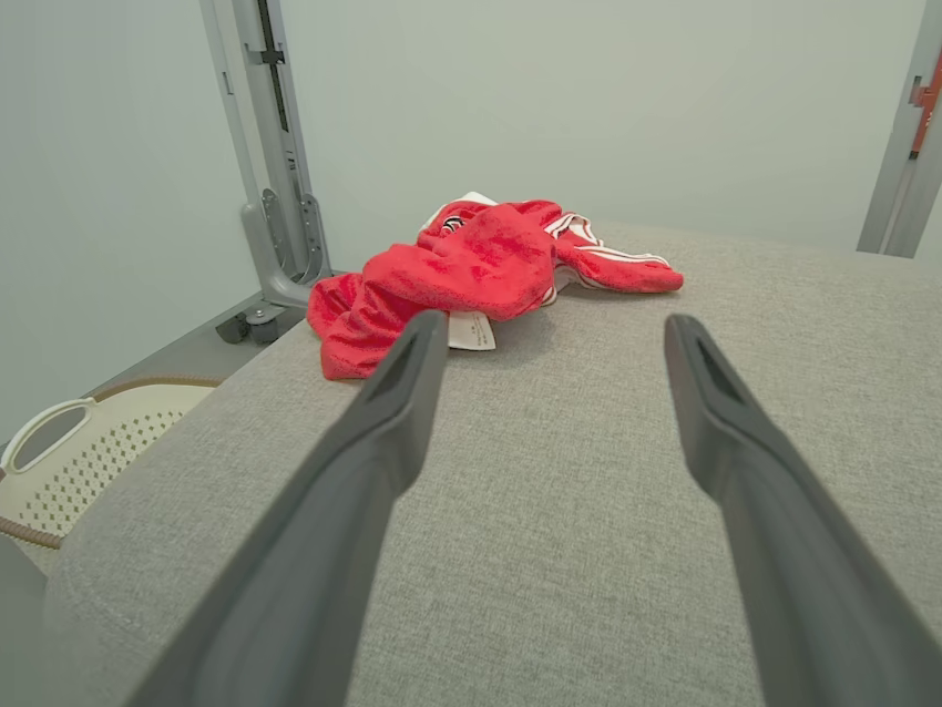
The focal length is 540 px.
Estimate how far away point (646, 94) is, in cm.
79.1
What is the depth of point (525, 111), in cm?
85.7
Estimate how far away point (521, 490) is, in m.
0.262
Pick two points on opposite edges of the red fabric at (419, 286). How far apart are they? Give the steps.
Actual size ≈ 24.8 cm
Opposite edges: (307, 318), (595, 237)
Size in the image = √((595 - 307)² + (318 - 237)²) = 299 px
